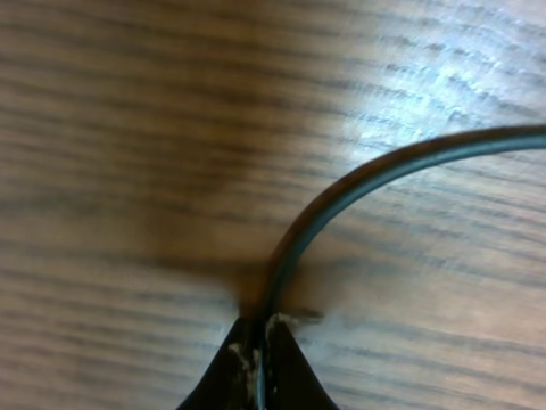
How much farther the spot at <367, 362> is than the spot at <269, 19> from the camera: 25 mm.
The direct distance between the spot at <264, 109> and the spot at <32, 221> works out to 65 mm.
The actual distance between the spot at <388, 62> and the spot at <23, 221> is close to 94 mm.
The spot at <261, 138> is at a depth of 81 mm.
The distance from the camera to the spot at <23, 221> is 91 mm.
The camera sees the spot at <264, 109> at a depth of 79 mm.
In the real scene, the spot at <367, 362> and the spot at <269, 19> are separated by 87 mm, point to point.
Along the camera's viewing axis, the spot at <32, 221> is 91 mm out.
